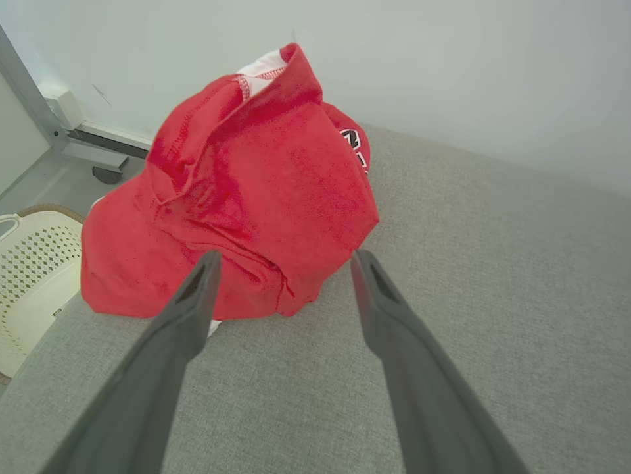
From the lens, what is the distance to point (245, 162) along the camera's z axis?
0.625ft

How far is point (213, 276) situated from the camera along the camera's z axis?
0.095 m

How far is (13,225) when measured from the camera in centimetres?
53.9

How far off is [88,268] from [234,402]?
14.8 cm

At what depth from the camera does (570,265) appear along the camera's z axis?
12.03 inches

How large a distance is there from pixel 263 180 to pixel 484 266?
214 mm

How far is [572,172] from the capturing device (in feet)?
1.767

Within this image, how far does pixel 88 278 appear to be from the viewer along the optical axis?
22.5 cm

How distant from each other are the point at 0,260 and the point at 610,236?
36.98 inches

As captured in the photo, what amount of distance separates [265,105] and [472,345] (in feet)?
0.743

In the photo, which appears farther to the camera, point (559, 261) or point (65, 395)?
point (559, 261)

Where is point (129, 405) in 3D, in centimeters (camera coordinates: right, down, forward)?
(-3.6, 3.2, 5.6)

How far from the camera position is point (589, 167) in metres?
0.526

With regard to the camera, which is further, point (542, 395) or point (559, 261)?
point (559, 261)

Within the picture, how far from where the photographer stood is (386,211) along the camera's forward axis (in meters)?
0.326

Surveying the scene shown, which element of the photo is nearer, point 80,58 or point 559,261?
point 559,261

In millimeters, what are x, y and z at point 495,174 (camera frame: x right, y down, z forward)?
(207, -72, 389)

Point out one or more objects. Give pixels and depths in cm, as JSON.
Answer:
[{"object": "caster", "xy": [106, 174], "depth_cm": 83.9}, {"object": "cream perforated basket", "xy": [11, 277], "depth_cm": 56.9}, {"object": "garment", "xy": [254, 198], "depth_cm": 18.6}]
